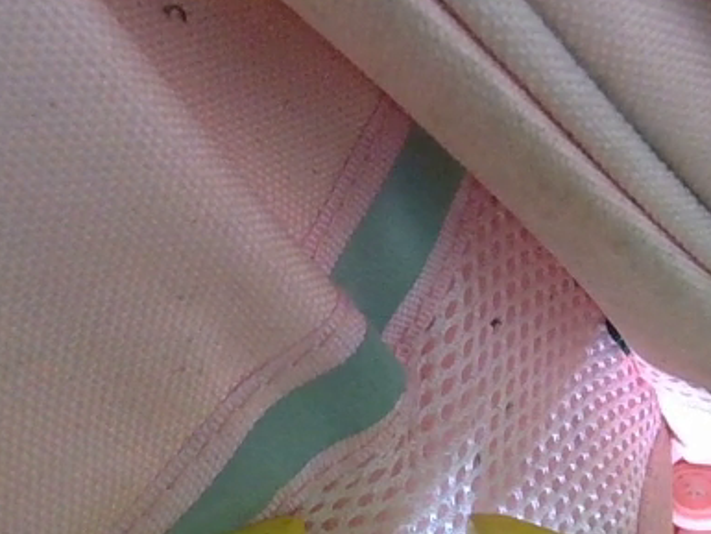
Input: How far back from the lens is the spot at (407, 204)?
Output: 88 mm
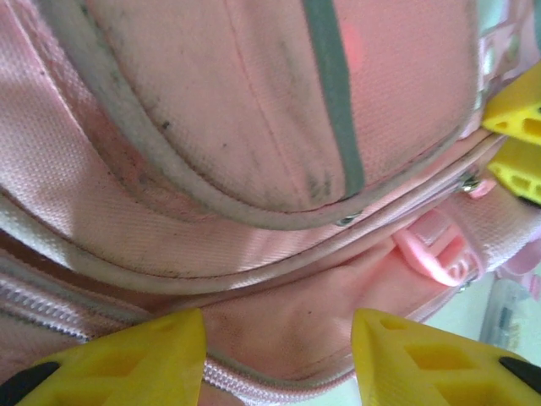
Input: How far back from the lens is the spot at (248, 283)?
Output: 97 mm
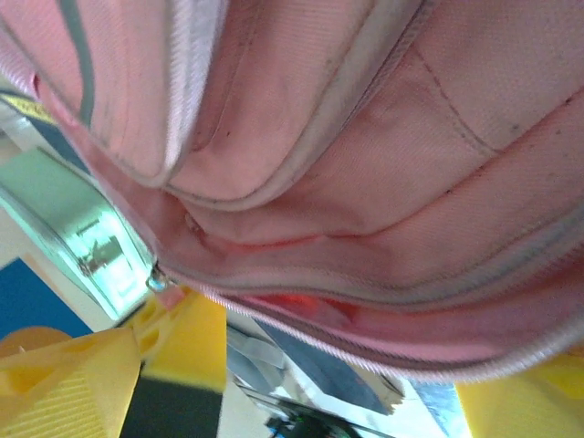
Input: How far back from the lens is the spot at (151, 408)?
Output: 134 mm
